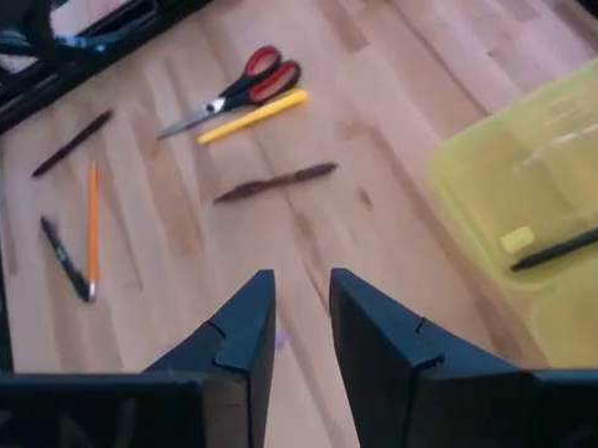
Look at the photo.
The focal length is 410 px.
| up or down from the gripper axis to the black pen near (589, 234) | down |
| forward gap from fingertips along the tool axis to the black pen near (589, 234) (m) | 0.209 |
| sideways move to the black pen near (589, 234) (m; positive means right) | 0.250 |
